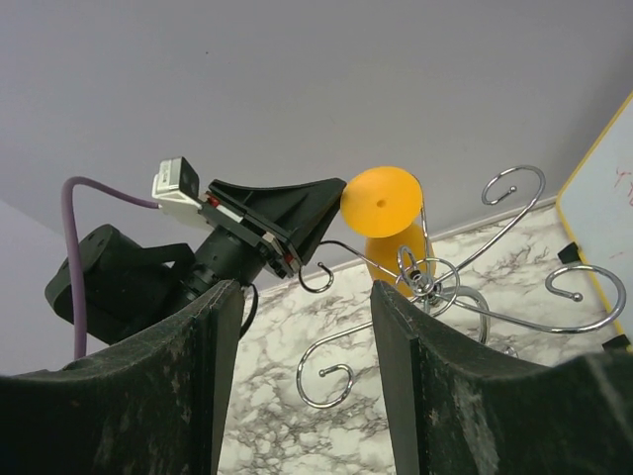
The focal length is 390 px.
1. Checking: how far is the point at column 127, row 433 from my camera right now? No need to be exact. Tell me briefly.
Depth: 6 cm.
2. I'm trying to figure out if the point at column 439, row 358 or the point at column 257, row 141 is closer to the camera. Which? Answer in a sentence.
It's the point at column 439, row 358.
3. What's the straight distance from the point at column 439, row 358 over to the point at column 127, row 433? No need to be exact. Answer in a sentence.
The distance is about 6 cm.
4. Need depth of the point at column 41, row 42 from the camera. No need to be exact. Tell me briefly.
Close to 51 cm.
5. Where along the depth axis is the point at column 46, row 276, counting from the camera? No need to be exact. Tell me briefly.
Maybe 79 cm.
6. Can you estimate how far the point at column 451, row 200 is from the point at column 41, row 42? No need to be exact. Tell me briefly.
Approximately 67 cm.
